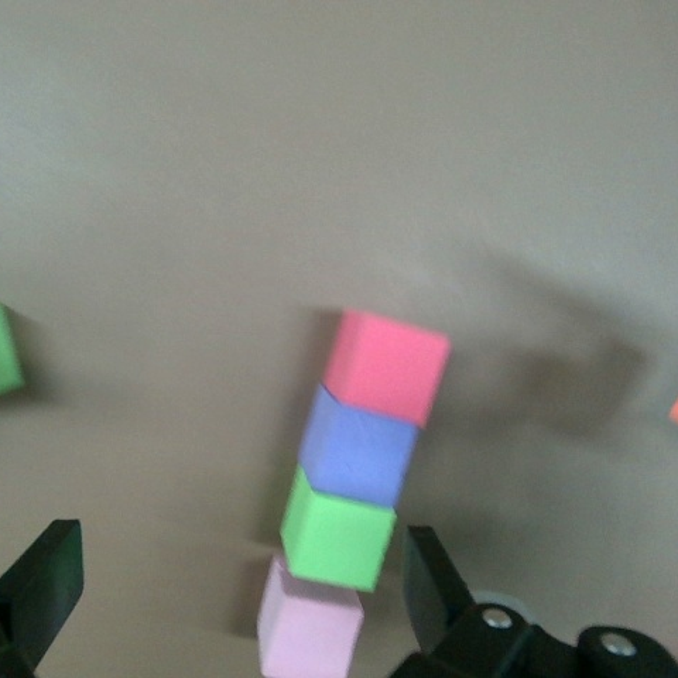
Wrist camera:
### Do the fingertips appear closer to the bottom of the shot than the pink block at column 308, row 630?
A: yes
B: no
B: no

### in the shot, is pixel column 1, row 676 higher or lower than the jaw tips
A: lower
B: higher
A: lower

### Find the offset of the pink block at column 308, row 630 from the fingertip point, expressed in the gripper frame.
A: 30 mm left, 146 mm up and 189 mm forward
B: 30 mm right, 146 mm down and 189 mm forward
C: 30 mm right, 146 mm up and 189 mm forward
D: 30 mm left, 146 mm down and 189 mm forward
B: 30 mm right, 146 mm down and 189 mm forward

